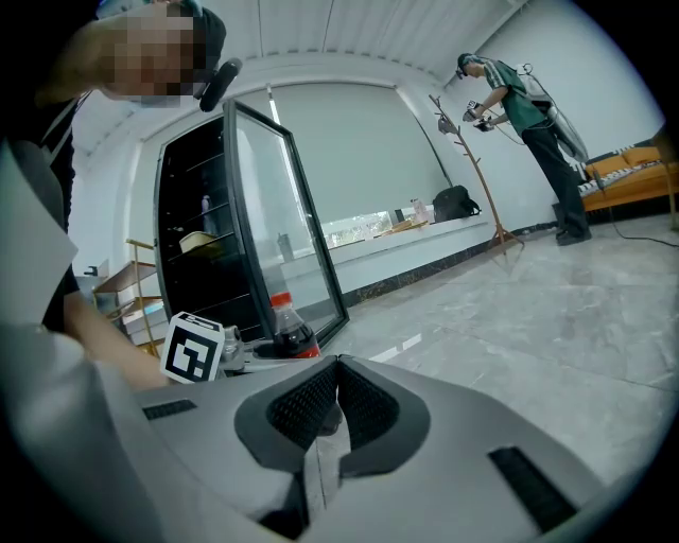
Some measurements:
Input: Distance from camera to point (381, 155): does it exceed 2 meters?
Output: no
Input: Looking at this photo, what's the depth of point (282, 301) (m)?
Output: 0.206 meters
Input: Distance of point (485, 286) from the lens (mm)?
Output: 555 millimeters
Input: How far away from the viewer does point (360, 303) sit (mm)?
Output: 1014 millimeters
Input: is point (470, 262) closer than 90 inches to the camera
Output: yes
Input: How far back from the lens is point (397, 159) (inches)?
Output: 54.1 inches
